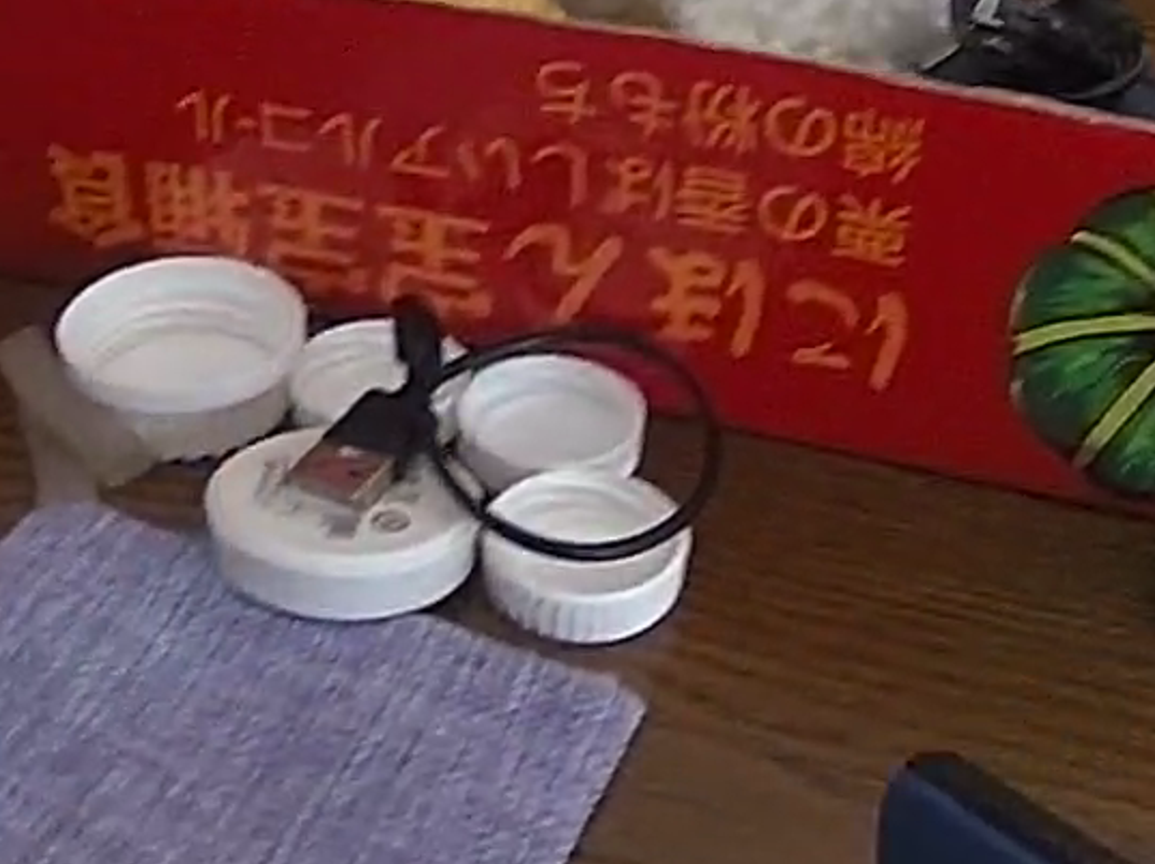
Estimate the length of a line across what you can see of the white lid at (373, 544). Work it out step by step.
Physical size ≈ 4.1 cm
Endpoints: (205, 488), (468, 577)
Size in the image = √((468 − 205)² + (577 − 488)²) = 278 px
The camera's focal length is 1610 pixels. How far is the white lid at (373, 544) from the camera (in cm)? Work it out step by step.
Distance = focal length × physical size ÷ size in the image = 1610 × 4.1 ÷ 278 = 23.7 cm
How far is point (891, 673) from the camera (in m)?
0.22
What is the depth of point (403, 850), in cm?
19.3
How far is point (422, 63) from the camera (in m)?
0.24
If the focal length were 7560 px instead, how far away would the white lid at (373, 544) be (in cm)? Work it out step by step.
Distance = focal length × physical size ÷ size in the image = 7560 × 4.1 ÷ 278 = 111.5 cm
